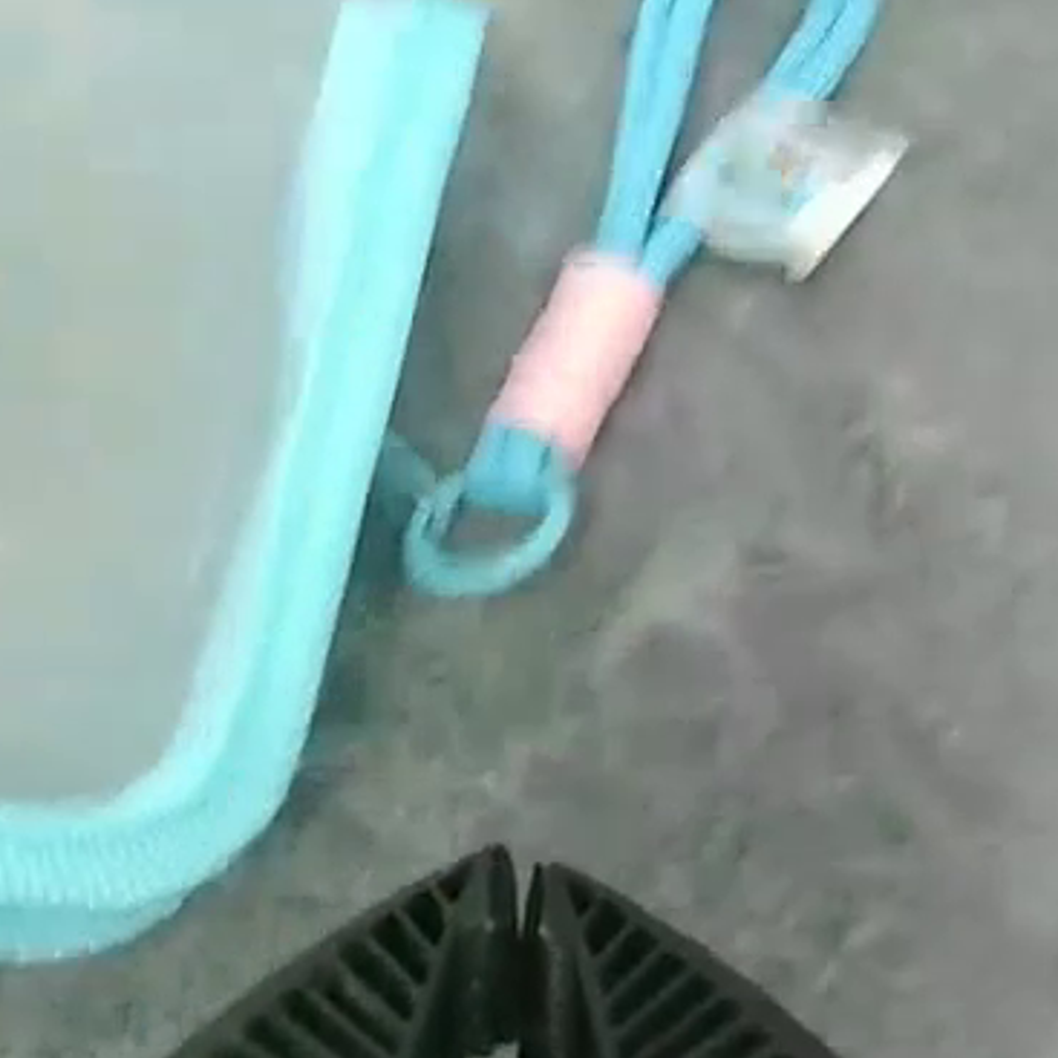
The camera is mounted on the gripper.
Width across the tag at (x=785, y=174), please.
=> approximately 2.5 centimetres
please estimate depth for the tag at (x=785, y=174)
=> approximately 20.3 centimetres
